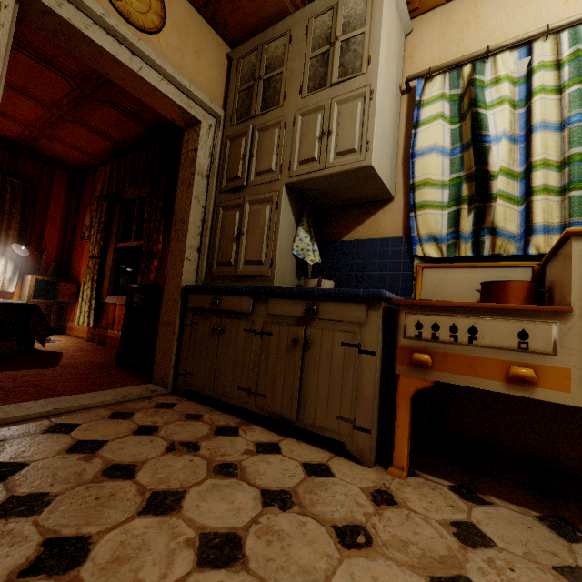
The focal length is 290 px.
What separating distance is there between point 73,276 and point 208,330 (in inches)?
172

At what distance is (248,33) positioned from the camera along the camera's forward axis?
2393 mm

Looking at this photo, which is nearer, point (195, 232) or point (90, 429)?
point (90, 429)

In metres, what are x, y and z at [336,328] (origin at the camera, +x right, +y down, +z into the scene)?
(0.24, 0.19, 1.49)

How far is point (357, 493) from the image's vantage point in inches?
43.9

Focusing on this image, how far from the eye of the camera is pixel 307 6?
2055 millimetres

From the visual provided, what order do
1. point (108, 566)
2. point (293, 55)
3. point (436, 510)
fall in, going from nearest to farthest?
point (108, 566)
point (436, 510)
point (293, 55)

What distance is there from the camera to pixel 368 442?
4.38ft

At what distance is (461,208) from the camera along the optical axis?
178 cm

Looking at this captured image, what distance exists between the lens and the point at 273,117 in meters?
2.13

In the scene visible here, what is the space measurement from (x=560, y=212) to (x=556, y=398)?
1052 mm

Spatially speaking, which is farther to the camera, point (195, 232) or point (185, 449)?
point (195, 232)

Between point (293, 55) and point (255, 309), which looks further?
point (293, 55)

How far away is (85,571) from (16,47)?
418 centimetres

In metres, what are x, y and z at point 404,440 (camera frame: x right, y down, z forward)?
(0.50, 0.66, 1.28)

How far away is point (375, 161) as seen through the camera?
1691 millimetres

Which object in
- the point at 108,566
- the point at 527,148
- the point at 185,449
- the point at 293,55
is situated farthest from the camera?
the point at 293,55

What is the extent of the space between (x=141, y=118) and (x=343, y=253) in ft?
10.7

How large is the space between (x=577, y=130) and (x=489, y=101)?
19.1 inches

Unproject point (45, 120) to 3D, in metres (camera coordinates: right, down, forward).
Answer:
(-3.26, -2.27, 3.87)

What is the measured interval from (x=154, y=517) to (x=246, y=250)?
61.0 inches

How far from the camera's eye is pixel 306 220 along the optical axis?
7.08 ft

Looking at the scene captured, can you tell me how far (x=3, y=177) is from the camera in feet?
14.3
